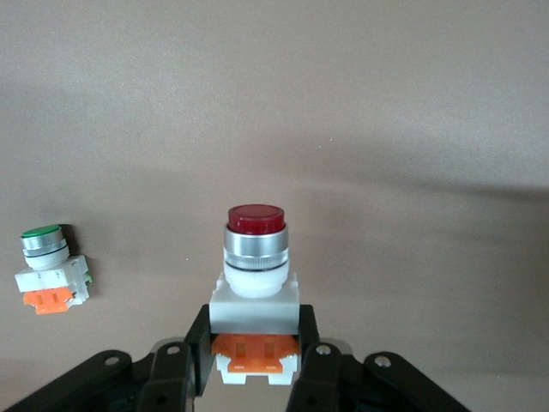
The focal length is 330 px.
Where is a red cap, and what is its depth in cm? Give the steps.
Pixel: (249, 219)
Edge pixels: (229, 219), (283, 219)
Size in pixels = 283 - 229 = 54 px
True size ≈ 2.2 cm
Distance from the camera = focal length * true size / size in pixels = 330 * 2.2 / 54 = 13.4 cm
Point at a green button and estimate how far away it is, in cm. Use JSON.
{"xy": [43, 231], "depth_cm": 24.6}
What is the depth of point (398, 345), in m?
0.29
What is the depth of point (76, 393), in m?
0.09
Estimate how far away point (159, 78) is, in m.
0.24
